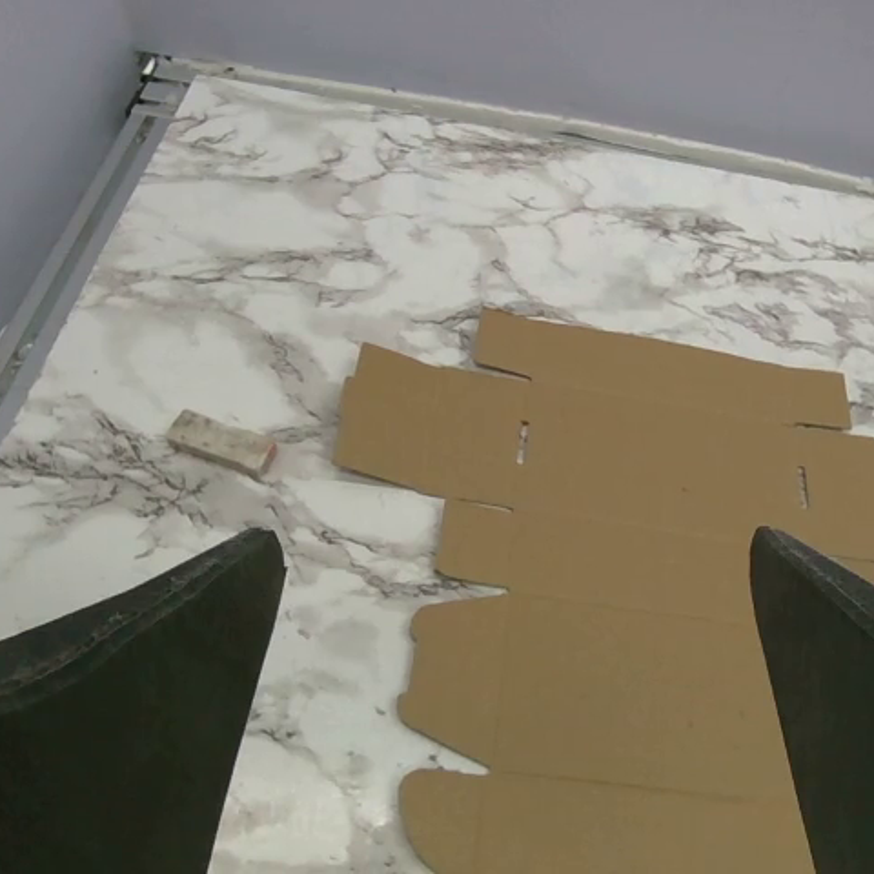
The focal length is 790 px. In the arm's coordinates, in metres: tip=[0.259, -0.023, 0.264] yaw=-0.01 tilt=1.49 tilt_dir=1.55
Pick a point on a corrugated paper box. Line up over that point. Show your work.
Corrugated paper box: at (610, 465)
Spot straight below the gripper: (439, 809)
Gap right in the image ≈ 0.087 m
Gap up in the image ≈ 0.193 m
Image right, in the arm's axes = (cos(yaw), sin(yaw)) = (cos(-0.01), sin(-0.01)) = (1.000, -0.010)
Image up, in the arm's axes = (-sin(yaw), cos(yaw)) = (0.010, 1.000)
Move = gap right × image right + gap up × image up = 0.087 × (1.000, -0.010) + 0.193 × (0.010, 1.000) = (0.089, 0.192) m
Goal = tip + move = (0.259, -0.023) + (0.089, 0.192) = (0.348, 0.169) m
Distance to move = √(0.089² + 0.192²) = 0.212 m
Lined up already (within 0.02 m)? 0.212 ≥ 0.02, so no
